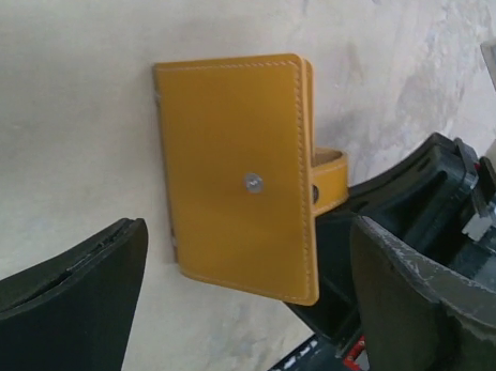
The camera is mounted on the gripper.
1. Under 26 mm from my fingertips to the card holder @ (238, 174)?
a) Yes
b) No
b)
